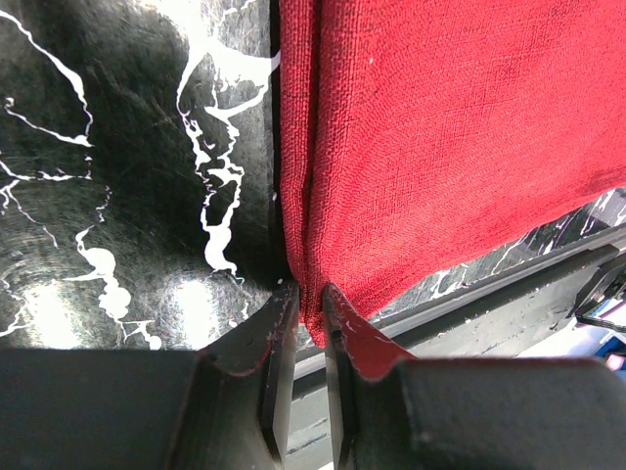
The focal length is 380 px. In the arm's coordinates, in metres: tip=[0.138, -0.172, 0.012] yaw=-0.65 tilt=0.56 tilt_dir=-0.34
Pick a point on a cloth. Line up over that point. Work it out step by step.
Cloth: at (446, 124)
Where the gripper would land: (309, 288)
Offset right in the image ≈ 0.055 m
Offset up in the image ≈ 0.055 m
Image right, in the arm's axes = (cos(yaw), sin(yaw)) = (cos(-0.65), sin(-0.65)) = (0.796, -0.605)
Image up, in the arm's axes = (-sin(yaw), cos(yaw)) = (0.605, 0.796)
Move = offset right × image right + offset up × image up = 0.055 × (0.796, -0.605) + 0.055 × (0.605, 0.796) = (0.077, 0.011) m
Target = tip + move = (0.138, -0.172) + (0.077, 0.011) = (0.215, -0.161) m
Length of the move = √(0.077² + 0.011²) = 0.078 m
Already lined up (within 0.02 m)? 0.078 ≥ 0.02, so no
